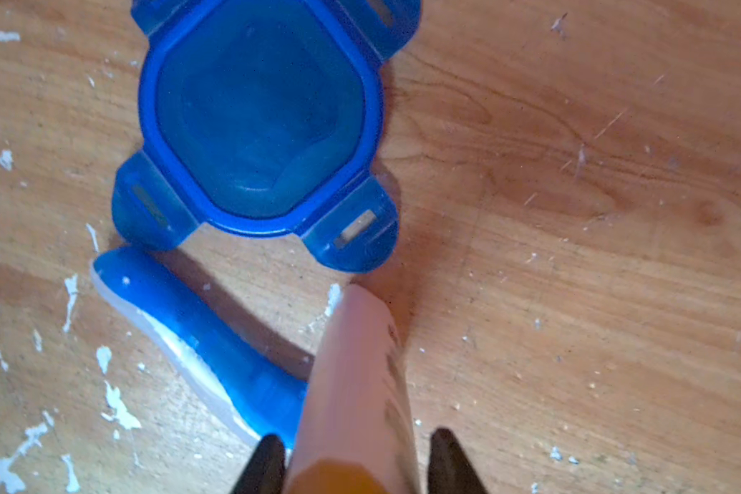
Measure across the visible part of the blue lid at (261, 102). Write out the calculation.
True size ≈ 8.6 cm
Edges: (139, 90), (381, 115)
Size in the image = sqrt((381 - 139)^2 + (115 - 90)^2) = 243 px
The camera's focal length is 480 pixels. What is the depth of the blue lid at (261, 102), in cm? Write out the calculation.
Depth = focal length * true size / size in the image = 480 * 8.6 / 243 = 17.0 cm
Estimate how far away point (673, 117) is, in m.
0.164
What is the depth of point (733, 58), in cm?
16.1
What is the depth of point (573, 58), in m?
0.165
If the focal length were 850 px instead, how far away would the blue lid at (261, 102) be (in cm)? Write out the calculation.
Depth = focal length * true size / size in the image = 850 * 8.6 / 243 = 30.1 cm
